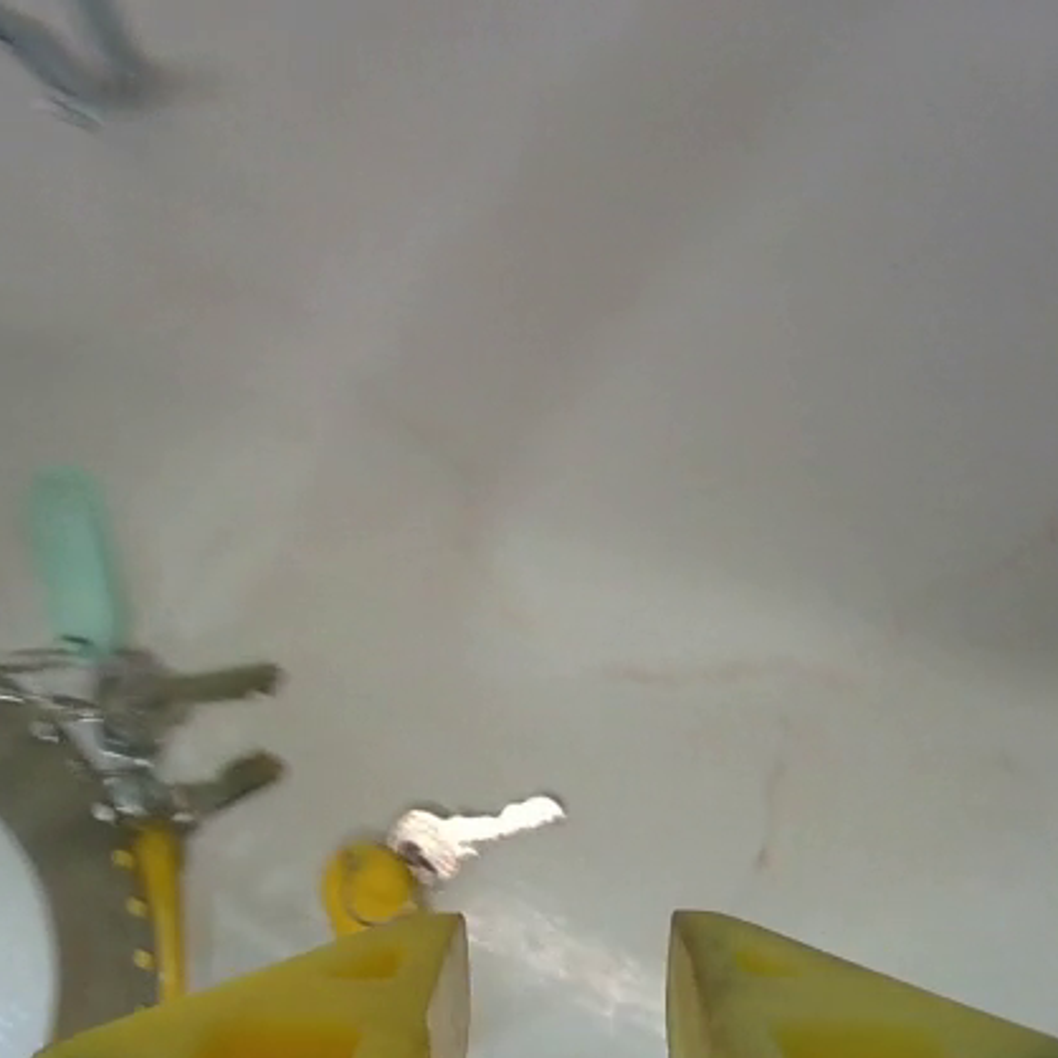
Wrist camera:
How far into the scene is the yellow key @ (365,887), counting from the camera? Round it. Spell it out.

Twenty-one centimetres

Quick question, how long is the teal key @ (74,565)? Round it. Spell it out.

Five centimetres

